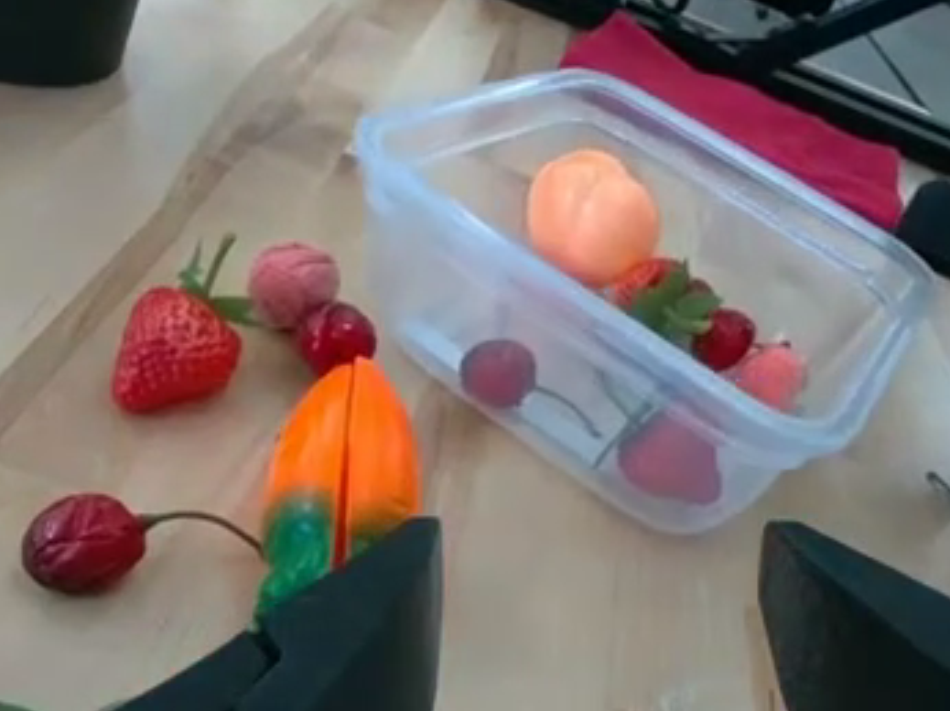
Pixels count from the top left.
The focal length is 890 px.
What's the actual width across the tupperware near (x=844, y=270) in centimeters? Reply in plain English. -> Edge to edge, the tupperware near (x=844, y=270) spans 16.2 centimetres.
